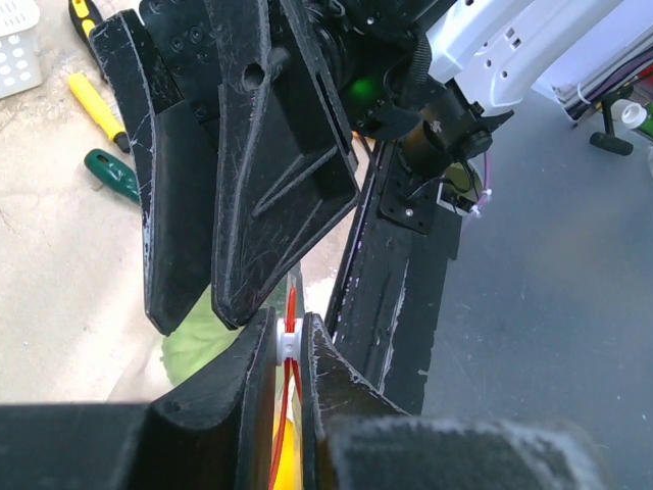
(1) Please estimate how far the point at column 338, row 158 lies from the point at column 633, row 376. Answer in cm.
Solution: 59.5
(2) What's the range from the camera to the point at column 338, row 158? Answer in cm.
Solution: 17.3
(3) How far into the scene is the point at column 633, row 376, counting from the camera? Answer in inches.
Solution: 22.6
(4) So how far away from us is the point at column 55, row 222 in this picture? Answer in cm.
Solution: 39.0
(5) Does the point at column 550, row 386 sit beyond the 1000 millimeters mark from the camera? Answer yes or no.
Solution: no
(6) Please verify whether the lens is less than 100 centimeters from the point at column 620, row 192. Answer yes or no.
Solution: yes
